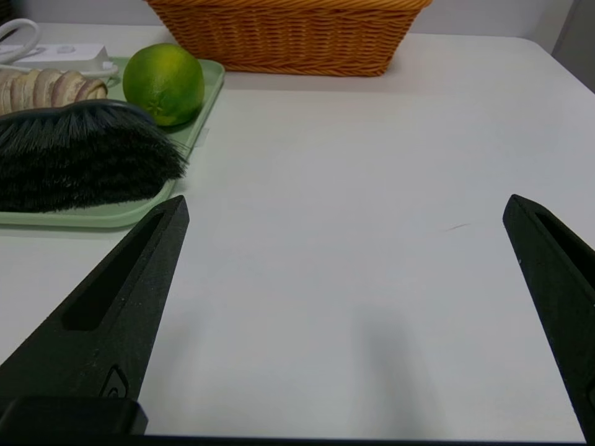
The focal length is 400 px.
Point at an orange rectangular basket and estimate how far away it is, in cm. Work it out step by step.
Position in the image: (333, 38)
Endpoints: (175, 38), (402, 38)
Size in the image = 402 − 175 = 227 px
Physical size ≈ 23.9 cm
Depth = focal length × physical size / size in the image = 400 × 23.9 / 227 = 42.1 cm
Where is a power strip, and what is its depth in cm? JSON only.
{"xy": [76, 56], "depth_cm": 38.3}
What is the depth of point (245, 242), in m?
0.248
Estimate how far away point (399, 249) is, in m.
0.245
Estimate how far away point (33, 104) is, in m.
0.311
